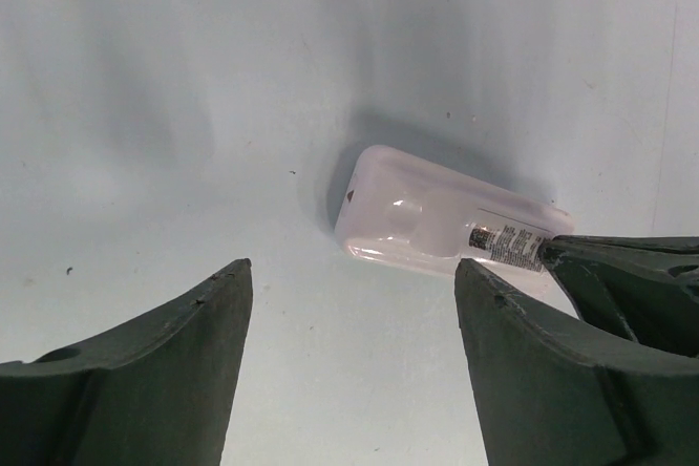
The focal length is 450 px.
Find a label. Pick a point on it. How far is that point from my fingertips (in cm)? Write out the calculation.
Where the fingertips would meet: pixel (353, 272), depth ≈ 14.9 cm
Label: pixel (507, 239), depth ≈ 21.3 cm
Forward = object depth − fingertip depth = 21.3 − 14.9 = 6.4 cm
Right of the fingertips ≈ 7.2 cm
Down from the fingertips ≈ -0.7 cm
Distance = √(forward² + right² + down²) = √(6.4² + 7.2² + (-0.7)²) = 9.7 cm
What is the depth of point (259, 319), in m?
0.199
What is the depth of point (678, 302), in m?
0.153
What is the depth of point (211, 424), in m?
0.109
